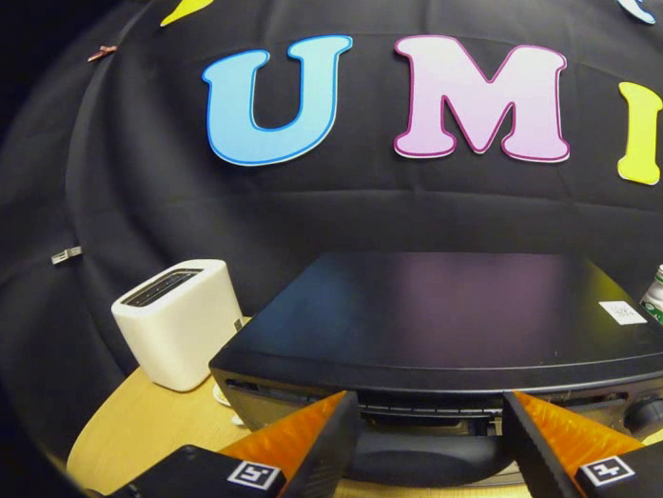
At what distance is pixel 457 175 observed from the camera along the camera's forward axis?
0.546m

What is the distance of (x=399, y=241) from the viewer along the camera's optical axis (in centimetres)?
60.2

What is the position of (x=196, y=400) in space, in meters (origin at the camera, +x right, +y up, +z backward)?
(-0.217, -0.232, -0.371)

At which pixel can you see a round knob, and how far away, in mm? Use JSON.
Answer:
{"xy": [648, 415], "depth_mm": 83}

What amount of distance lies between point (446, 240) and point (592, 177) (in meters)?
0.374

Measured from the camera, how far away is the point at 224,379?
7.00 inches

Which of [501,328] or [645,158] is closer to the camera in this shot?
[501,328]

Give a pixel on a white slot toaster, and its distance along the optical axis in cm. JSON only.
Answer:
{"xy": [177, 323], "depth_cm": 37.7}

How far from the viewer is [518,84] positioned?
0.465m

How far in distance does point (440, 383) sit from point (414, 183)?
0.494 metres

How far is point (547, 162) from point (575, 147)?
85 mm

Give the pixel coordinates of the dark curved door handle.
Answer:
(427, 463)

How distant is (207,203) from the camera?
2.123ft

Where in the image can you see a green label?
[656, 312]

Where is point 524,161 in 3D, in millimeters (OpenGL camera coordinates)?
(365, 212, -510)

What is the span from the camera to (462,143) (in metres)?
0.528

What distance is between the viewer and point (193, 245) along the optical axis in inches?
26.63

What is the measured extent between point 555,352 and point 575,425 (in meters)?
0.075

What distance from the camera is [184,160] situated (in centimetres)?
63.3

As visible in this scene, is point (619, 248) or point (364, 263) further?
point (619, 248)

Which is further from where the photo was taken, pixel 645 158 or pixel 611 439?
pixel 645 158

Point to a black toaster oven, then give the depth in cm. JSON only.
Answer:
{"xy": [446, 318], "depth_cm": 19.4}
